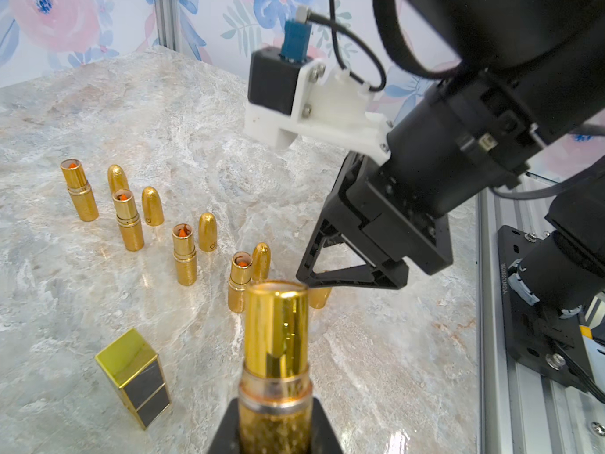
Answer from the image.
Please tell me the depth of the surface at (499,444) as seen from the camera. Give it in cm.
23 cm

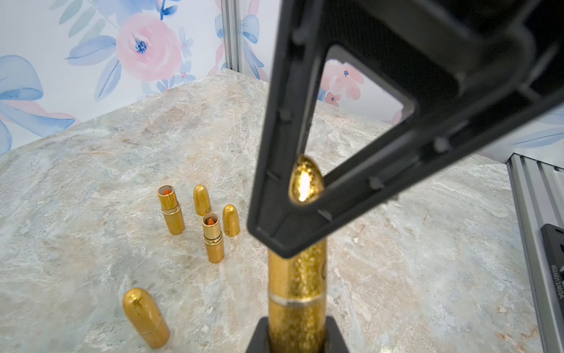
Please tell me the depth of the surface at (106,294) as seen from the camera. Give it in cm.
25 cm

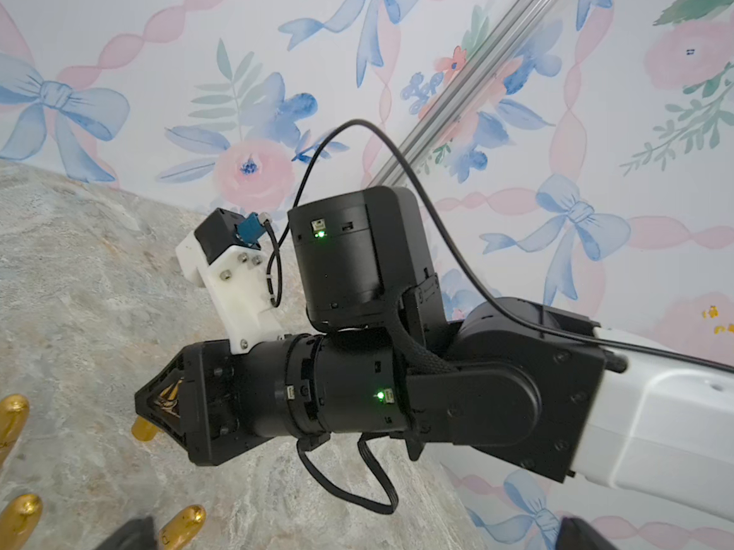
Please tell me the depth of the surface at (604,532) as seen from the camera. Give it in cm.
54 cm

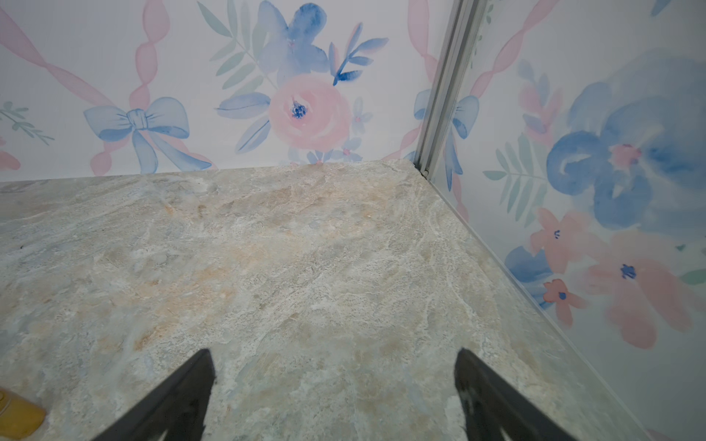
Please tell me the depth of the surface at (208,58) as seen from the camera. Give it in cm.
36 cm

